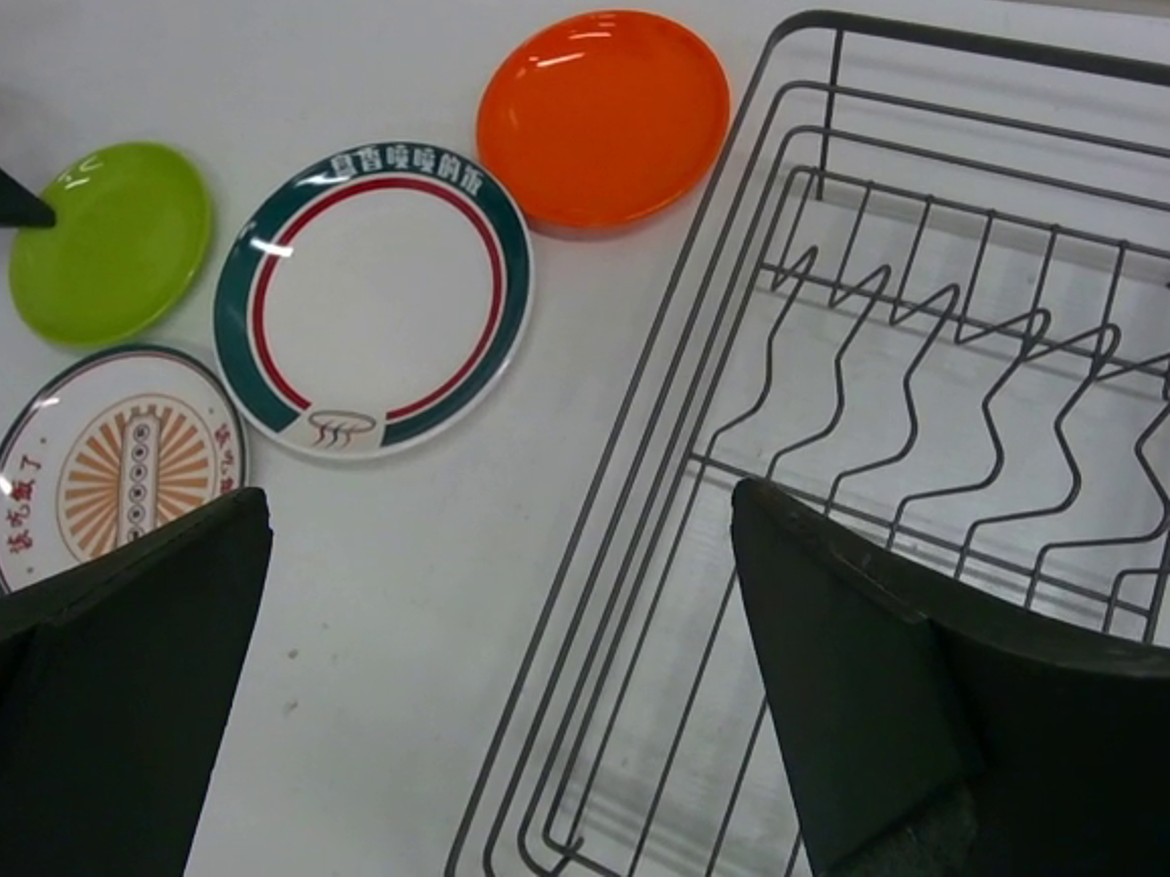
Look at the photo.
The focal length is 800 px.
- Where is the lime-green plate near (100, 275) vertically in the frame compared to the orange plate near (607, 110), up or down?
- Down
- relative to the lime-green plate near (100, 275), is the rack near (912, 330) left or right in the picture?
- Right
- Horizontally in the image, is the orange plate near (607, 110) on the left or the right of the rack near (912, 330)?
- Left
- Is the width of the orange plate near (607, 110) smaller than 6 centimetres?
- No
